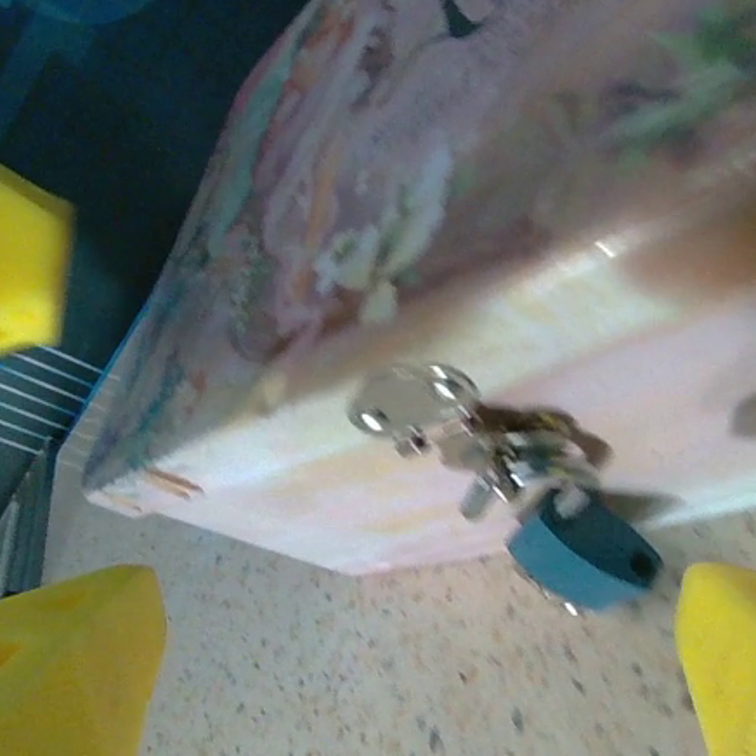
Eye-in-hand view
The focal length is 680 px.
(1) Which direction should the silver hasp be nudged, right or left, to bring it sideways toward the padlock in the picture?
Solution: right
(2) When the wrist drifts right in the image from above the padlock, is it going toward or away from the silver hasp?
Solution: away from
